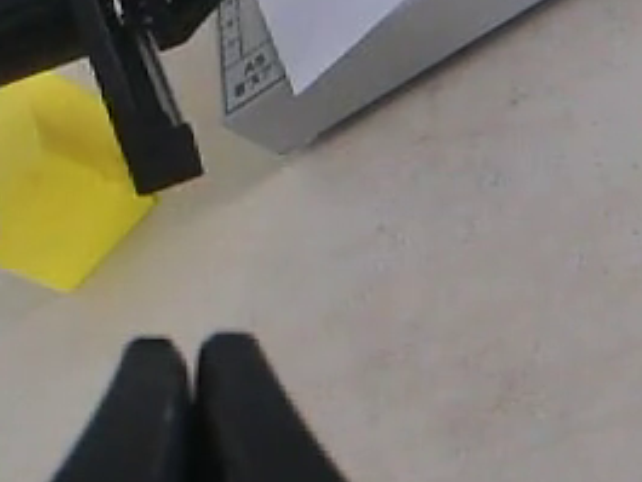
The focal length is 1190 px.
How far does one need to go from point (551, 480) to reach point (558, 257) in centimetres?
6.1

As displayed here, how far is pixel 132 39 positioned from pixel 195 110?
0.586 ft

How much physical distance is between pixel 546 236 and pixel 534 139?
33 millimetres

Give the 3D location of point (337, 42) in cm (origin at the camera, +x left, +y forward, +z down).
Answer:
(-0.6, 37.0, -6.2)

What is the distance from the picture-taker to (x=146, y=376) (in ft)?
0.35

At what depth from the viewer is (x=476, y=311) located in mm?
363

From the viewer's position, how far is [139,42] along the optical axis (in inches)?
12.56

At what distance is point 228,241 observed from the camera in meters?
0.45

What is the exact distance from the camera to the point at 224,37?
1.414 feet

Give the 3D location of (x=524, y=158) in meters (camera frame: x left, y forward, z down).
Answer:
(-0.061, 0.369, -0.025)

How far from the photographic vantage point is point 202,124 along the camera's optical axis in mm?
489

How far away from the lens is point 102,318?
491mm

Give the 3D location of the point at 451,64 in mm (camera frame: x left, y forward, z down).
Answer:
(-44, 404, -59)

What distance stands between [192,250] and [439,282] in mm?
124

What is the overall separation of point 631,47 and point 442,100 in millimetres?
67

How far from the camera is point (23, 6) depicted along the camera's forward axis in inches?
12.53

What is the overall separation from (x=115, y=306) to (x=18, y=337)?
0.221 ft

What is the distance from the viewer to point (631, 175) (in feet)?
1.12
